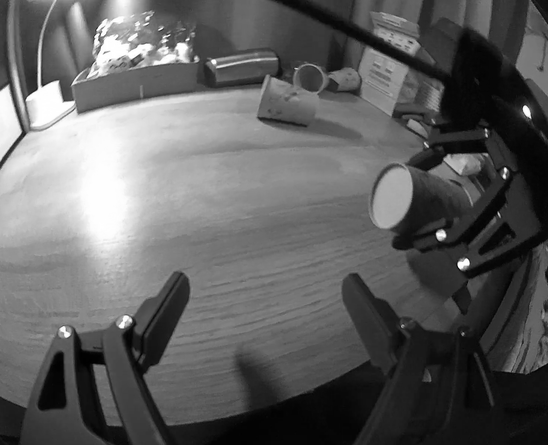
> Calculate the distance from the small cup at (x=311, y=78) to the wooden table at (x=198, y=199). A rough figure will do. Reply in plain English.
My estimate is 17in.
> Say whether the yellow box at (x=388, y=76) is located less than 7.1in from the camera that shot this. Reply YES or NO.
NO
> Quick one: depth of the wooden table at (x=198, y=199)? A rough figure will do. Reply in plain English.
Somewhere near 8in.
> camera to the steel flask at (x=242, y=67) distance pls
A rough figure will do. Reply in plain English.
The depth is 15in.
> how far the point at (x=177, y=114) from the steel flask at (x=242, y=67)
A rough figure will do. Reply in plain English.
About 8in, straight-line.
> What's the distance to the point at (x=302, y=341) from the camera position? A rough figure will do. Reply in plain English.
Estimated at 5in.
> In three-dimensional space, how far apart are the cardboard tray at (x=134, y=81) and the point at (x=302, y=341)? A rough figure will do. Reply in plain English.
My estimate is 18in.
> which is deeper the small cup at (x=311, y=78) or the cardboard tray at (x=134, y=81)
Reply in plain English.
Looks like the small cup.
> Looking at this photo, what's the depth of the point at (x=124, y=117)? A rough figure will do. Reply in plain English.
Around 11in.
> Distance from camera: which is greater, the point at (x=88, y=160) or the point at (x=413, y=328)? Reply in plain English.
The point at (x=88, y=160).
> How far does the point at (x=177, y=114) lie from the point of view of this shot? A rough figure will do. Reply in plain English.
Somewhere near 12in.
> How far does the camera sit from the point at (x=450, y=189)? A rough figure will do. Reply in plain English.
Estimated at 6in.
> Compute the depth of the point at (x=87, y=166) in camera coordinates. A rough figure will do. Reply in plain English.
The depth is 8in.
